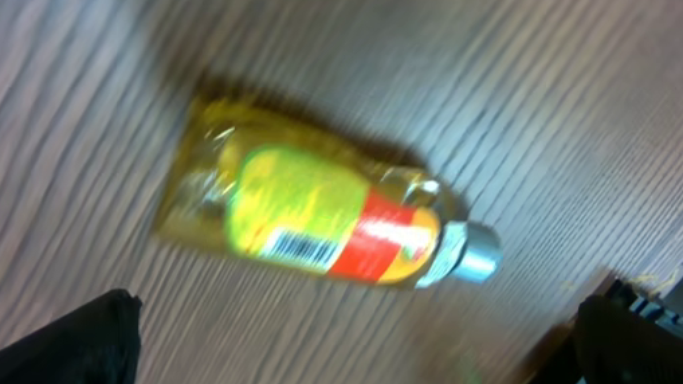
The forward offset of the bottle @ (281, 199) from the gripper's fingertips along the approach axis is 7.4 cm.
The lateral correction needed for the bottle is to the left.
